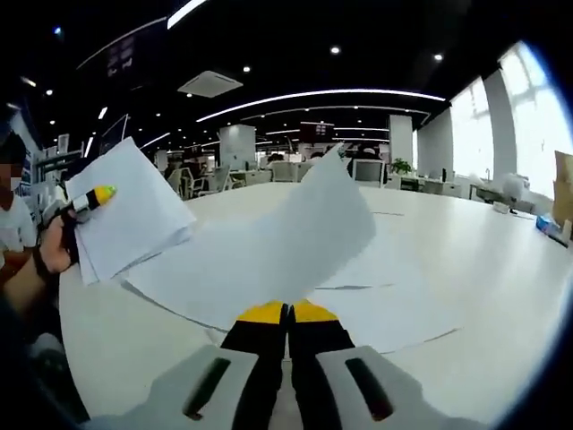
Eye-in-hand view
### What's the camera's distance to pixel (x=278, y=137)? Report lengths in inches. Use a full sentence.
Measured from the camera, pixel (x=278, y=137) is 193.0 in away.

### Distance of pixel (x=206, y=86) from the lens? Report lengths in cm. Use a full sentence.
From the lens, pixel (x=206, y=86) is about 264.0 cm away.

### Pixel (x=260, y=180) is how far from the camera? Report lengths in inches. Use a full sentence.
From the viewpoint of this photo, pixel (x=260, y=180) is 152.0 in away.

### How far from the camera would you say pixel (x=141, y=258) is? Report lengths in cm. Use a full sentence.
In camera coordinates, pixel (x=141, y=258) has a depth of 20.5 cm.

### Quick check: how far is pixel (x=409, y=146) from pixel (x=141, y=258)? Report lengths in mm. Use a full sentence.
A straight line from pixel (x=409, y=146) to pixel (x=141, y=258) would be 6127 mm long.

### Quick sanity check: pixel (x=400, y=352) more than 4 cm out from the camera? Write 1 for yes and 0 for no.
1

